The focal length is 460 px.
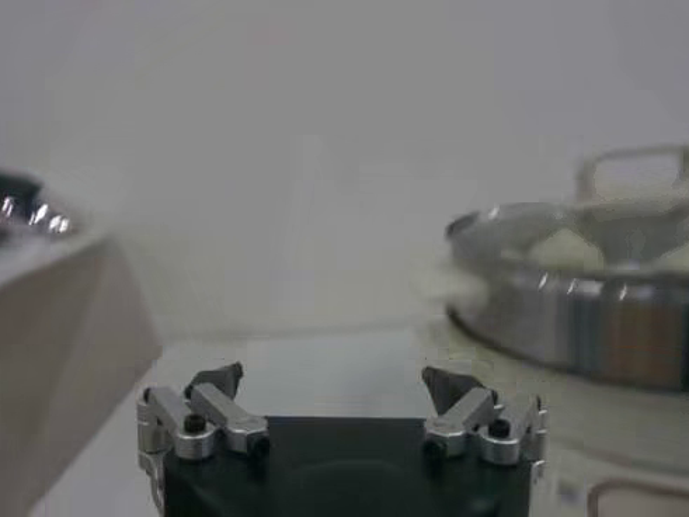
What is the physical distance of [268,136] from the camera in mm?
666

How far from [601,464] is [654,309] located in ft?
0.356

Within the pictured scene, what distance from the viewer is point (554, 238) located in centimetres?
44.9

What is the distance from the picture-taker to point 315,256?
0.709m

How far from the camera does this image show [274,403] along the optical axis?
58.1 centimetres

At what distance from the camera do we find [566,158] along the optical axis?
2.225 ft

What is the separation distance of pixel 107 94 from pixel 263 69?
23.4cm

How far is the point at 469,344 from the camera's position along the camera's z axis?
353 millimetres

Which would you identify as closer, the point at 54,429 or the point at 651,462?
the point at 651,462

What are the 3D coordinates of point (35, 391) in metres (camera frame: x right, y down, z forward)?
(-0.543, 0.233, 0.772)

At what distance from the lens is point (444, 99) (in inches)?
25.77

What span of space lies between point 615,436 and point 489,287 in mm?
116

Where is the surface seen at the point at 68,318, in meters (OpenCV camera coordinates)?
(-0.462, 0.099, 0.738)

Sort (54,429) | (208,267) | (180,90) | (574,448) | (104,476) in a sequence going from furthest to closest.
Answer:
(54,429), (208,267), (180,90), (104,476), (574,448)

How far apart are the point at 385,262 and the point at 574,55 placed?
1.254 feet

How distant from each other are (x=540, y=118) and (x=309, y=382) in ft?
1.610

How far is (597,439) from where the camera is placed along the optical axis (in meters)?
0.300

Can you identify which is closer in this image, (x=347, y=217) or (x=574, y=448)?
(x=574, y=448)

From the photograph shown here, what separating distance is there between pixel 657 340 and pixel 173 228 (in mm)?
625

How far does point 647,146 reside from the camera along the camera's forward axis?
2.220 ft

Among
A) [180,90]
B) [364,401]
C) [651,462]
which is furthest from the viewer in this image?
[180,90]

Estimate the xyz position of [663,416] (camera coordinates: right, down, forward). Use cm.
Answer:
(17.8, 8.9, 26.8)

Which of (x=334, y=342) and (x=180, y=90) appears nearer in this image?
(x=180, y=90)
